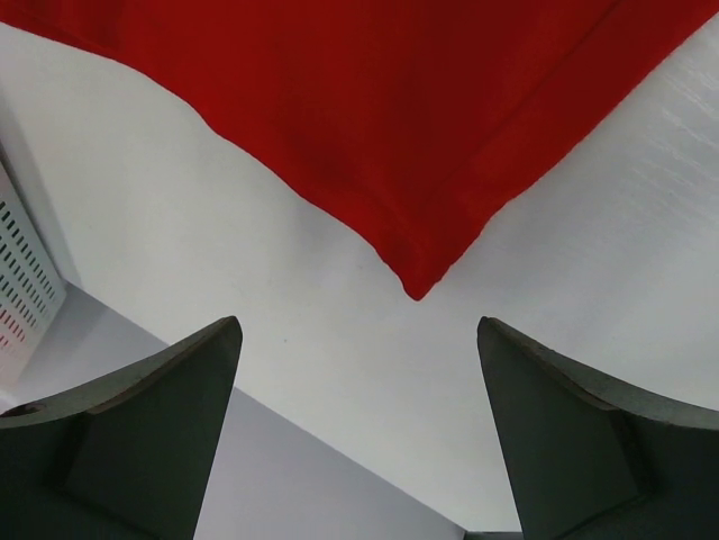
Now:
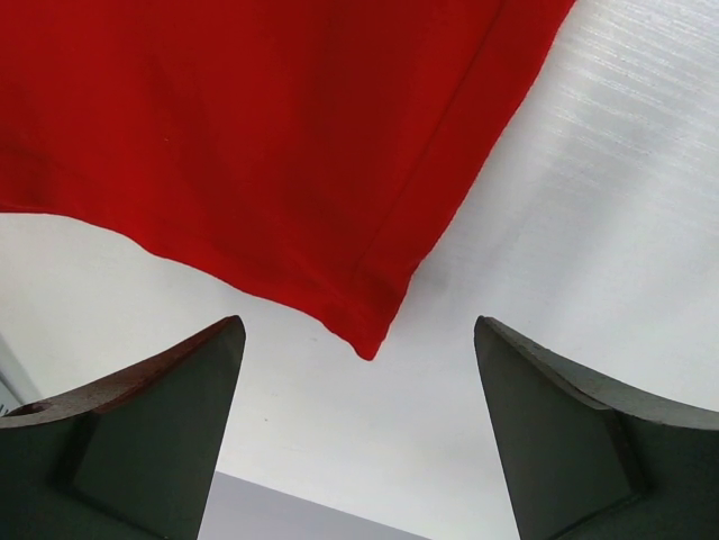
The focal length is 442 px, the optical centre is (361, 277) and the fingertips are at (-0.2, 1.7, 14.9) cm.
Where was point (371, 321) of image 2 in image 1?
[430, 259]
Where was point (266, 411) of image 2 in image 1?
[288, 331]
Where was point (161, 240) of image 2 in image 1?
[228, 118]
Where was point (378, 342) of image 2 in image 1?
[430, 283]
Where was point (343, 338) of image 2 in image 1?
[394, 270]
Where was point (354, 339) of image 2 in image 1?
[405, 274]
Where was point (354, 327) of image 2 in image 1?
[409, 262]
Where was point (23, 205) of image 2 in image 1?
[91, 41]
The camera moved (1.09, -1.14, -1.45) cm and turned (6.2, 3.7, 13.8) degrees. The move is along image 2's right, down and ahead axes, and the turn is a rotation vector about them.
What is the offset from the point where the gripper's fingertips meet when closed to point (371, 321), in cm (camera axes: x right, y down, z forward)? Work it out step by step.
In image 1: (430, 259)
Lens distortion: small
With the camera's turn undone = (430, 259) rotated by (-6.2, -3.7, -13.8) degrees = (401, 294)
Disparity in x = 401 − 371 = 30 px
Pixels from centre = 401 − 361 = 40 px
Depth = (focal length × move right − pixels from centre × move ahead) ÷ disparity = (442 × 1.09 − 40 × (-1.45)) ÷ 30 = (481.78 − (-58)) ÷ 30 = 539.78 ÷ 30 = 18.0 cm
Right of the camera = (x − centre x) × depth ÷ focal length = (371 − 361) × 18.0 ÷ 442 = 0.4 cm
Down from the camera = (y − centre y) × depth ÷ focal length = (321 − 277) × 18.0 ÷ 442 = 1.8 cm
Offset = (right, down, depth) − fingertips = (0.4, 1.8, 18.0) − (-0.2, 1.7, 14.9) = (0.6, 0.1, 3.1) cm
Between the fingers? no
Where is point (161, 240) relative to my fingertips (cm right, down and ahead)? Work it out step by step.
In image 1: (228, 118)
Lens distortion: small
With the camera's turn undone = (228, 118) rotated by (-6.2, -3.7, -13.8) degrees = (172, 206)
Disparity in y = 206 − 240 = -34 px
Pixels from centre = 206 − 277 = -71 px
Depth = (focal length × move down − pixels from centre × move ahead) ÷ disparity = (442 × (-1.14) − (-71) × (-1.45)) ÷ (-34) = (-503.88 − 102.95) ÷ (-34) = -606.83 ÷ (-34) = 17.8 cm
Right of the camera = (x − centre x) × depth ÷ focal length = (161 − 361) × 17.8 ÷ 442 = -8.1 cm
Down from the camera = (y − centre y) × depth ÷ focal length = (240 − 277) × 17.8 ÷ 442 = -1.5 cm
Offset = (right, down, depth) − fingertips = (-8.1, -1.5, 17.8) − (-0.2, 1.7, 14.9) = (-7.9, -3.2, 2.9) cm
Between the fingers? no
